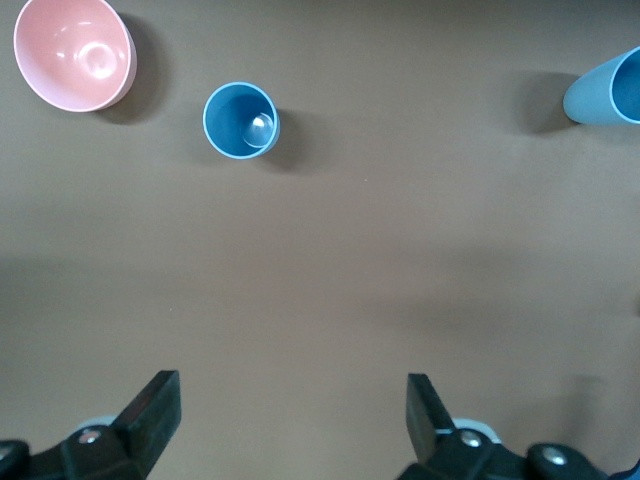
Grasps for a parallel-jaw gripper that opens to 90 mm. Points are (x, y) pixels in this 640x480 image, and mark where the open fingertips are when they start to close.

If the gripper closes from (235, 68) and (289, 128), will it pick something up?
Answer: No

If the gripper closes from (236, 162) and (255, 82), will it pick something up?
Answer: Yes

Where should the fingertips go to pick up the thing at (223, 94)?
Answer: [[232, 161], [260, 84]]

